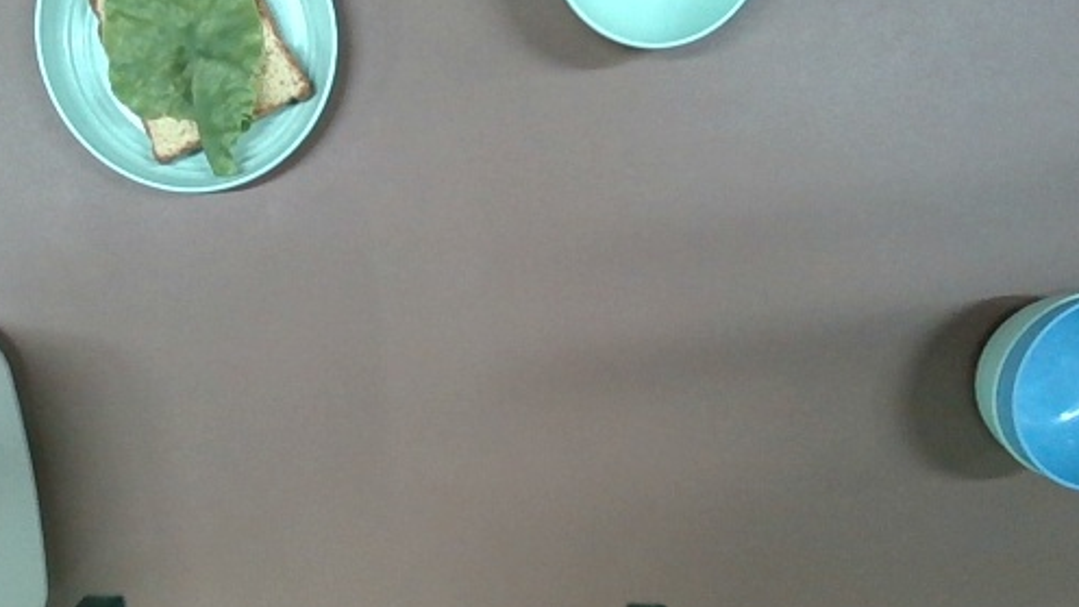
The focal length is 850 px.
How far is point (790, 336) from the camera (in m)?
0.616
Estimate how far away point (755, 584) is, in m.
0.655
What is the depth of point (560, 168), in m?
0.592
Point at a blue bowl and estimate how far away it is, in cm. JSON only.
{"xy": [1067, 392], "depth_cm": 60.3}
